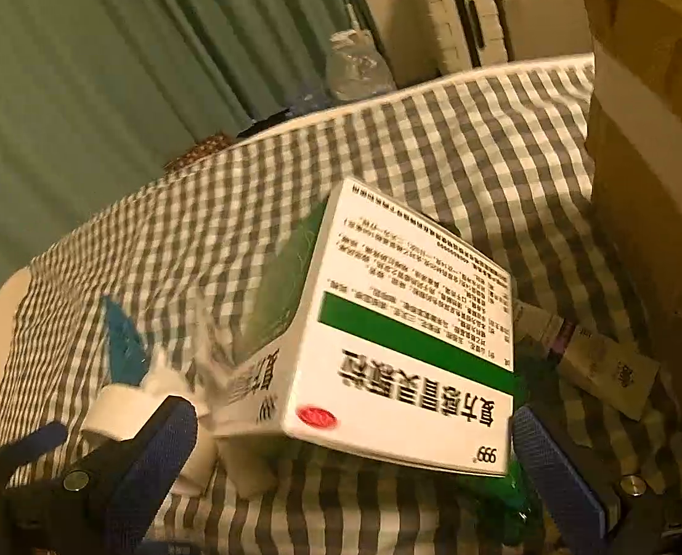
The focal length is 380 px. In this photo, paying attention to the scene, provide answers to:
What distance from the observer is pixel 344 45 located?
1.183m

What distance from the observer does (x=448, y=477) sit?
0.480ft

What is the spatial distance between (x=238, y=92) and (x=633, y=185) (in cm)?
206.1

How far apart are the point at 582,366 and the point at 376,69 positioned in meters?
1.366

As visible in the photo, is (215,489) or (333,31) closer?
(215,489)

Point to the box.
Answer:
(393,346)

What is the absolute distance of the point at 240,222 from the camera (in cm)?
31.1

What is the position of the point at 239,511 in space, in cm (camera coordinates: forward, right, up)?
(17.0, -5.5, -12.3)

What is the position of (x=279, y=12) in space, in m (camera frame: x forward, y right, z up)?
(1.504, -0.312, 1.289)

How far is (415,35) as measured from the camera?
4.978 feet

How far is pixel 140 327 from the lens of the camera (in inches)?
11.29

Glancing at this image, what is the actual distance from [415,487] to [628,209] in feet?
0.515

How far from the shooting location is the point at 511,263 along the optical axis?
193mm

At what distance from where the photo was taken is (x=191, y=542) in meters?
0.164

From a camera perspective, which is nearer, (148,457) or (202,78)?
(148,457)

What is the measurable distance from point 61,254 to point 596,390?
0.607 meters

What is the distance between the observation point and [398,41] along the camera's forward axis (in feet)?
5.105

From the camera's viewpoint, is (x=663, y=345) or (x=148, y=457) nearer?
(x=148, y=457)
